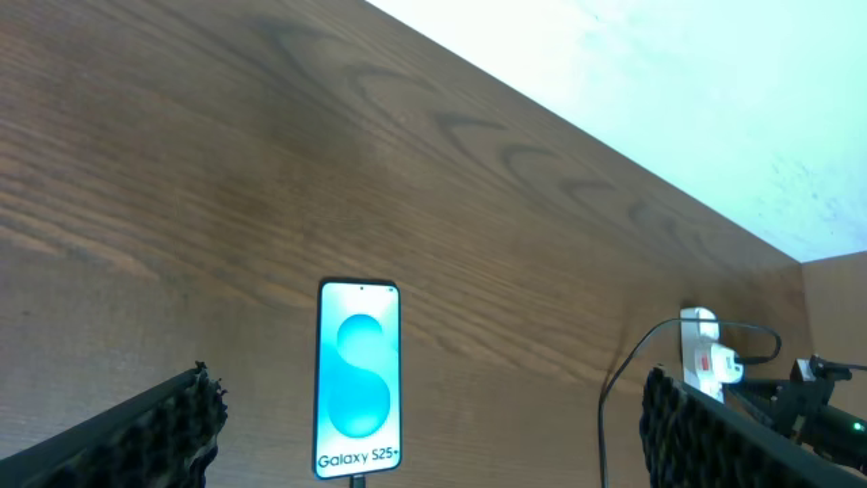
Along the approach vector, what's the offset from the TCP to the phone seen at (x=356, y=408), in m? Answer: 0.198
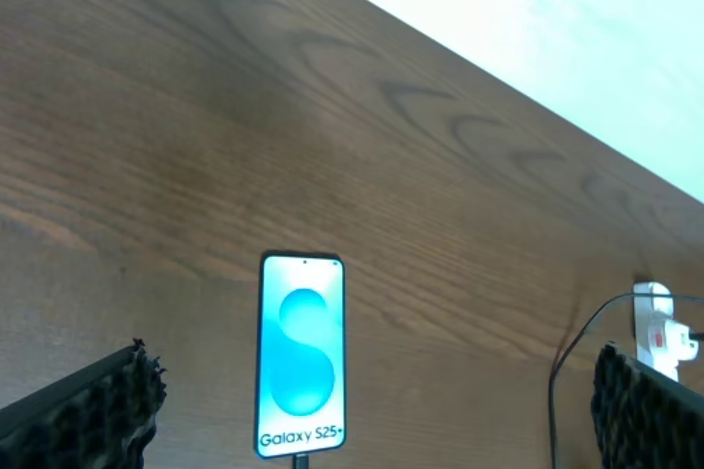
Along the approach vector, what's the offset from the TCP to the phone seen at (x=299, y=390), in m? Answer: 0.196
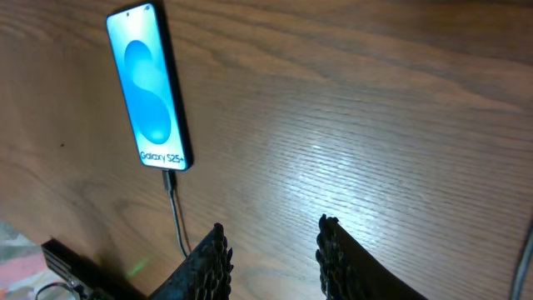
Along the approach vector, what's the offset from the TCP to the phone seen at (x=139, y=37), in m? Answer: 0.195
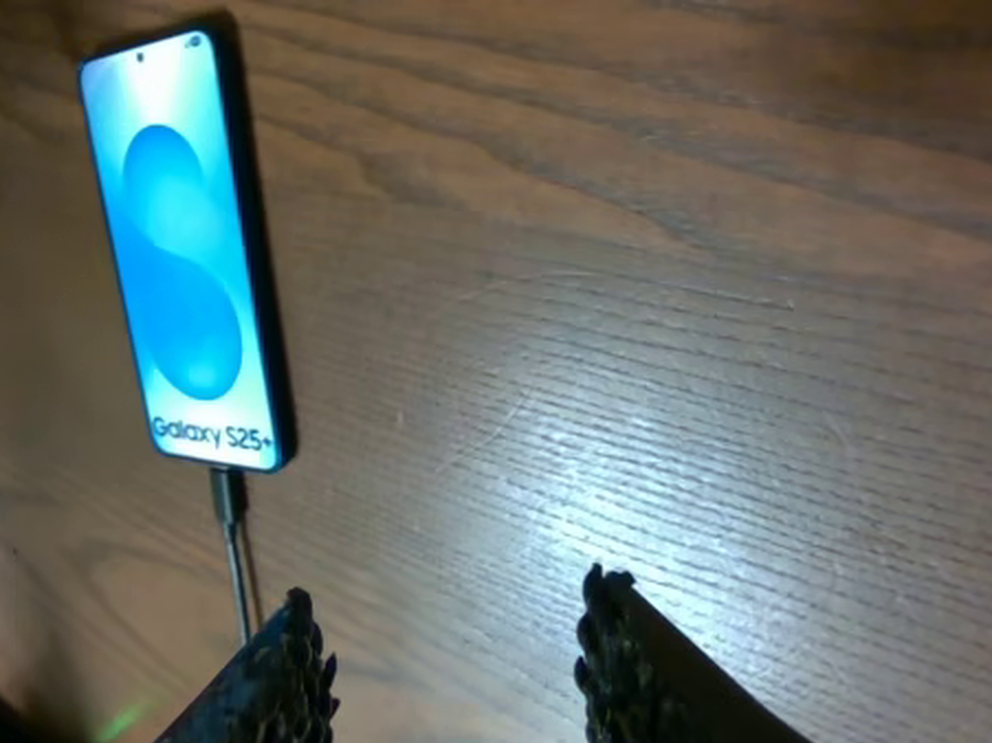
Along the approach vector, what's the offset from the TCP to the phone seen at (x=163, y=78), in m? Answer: 0.195
